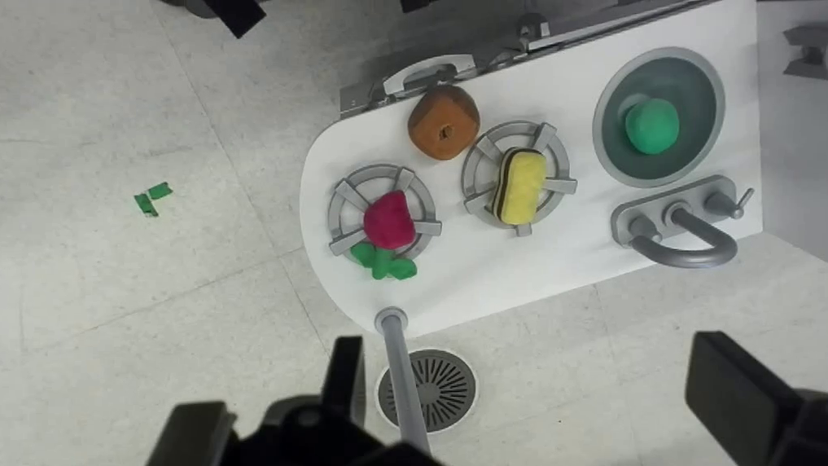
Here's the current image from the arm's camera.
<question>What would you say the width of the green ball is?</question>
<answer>The real-world width of the green ball is close to 64 mm.</answer>
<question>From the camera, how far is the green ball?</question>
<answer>The camera is separated from the green ball by 714 mm.</answer>
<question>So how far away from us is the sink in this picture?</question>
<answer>Measured from the camera, the sink is 721 mm away.</answer>
